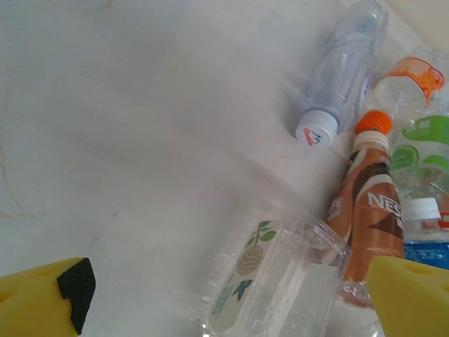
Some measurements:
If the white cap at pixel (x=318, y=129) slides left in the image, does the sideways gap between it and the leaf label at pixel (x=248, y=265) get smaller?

yes

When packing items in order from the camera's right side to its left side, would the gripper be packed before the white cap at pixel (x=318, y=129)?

no

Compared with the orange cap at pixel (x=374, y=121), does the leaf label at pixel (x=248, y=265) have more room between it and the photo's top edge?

yes

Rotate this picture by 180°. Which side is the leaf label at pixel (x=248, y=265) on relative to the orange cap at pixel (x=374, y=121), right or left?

right

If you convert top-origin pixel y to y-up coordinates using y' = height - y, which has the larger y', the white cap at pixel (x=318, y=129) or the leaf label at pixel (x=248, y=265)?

the white cap

